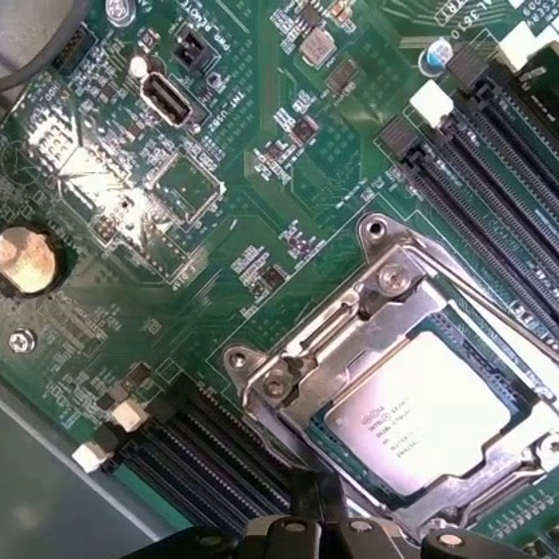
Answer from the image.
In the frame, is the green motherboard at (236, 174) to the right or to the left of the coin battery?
right

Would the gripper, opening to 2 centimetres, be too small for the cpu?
yes

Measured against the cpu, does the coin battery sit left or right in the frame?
left

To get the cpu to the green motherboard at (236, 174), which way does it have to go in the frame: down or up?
up

